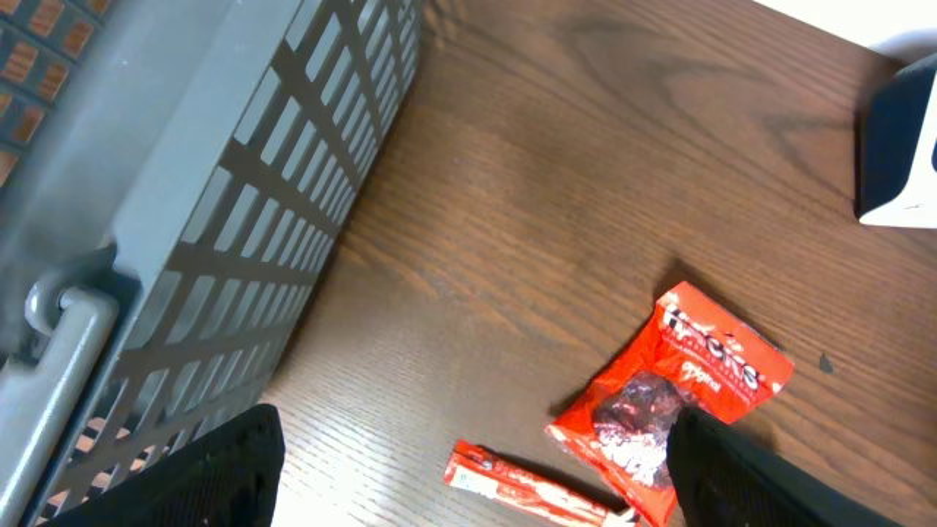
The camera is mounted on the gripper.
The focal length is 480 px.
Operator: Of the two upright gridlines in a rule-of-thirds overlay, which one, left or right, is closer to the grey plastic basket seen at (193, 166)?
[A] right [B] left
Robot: B
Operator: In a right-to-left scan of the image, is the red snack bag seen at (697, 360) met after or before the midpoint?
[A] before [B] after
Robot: A
